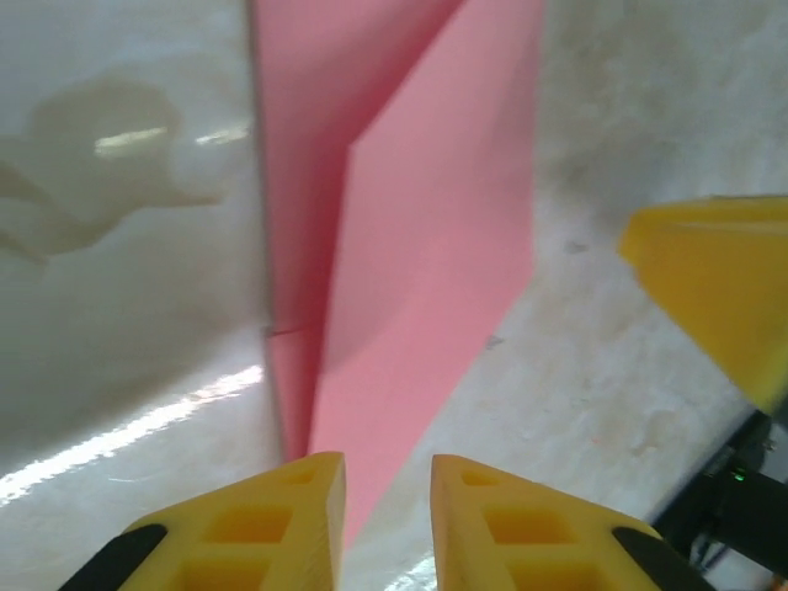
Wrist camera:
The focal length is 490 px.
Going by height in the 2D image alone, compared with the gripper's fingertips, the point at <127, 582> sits lower.
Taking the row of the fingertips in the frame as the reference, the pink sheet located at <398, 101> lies above it.
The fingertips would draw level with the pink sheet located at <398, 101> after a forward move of 64 millimeters.
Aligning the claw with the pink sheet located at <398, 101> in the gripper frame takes 2 millimeters to the right and 63 millimeters up.
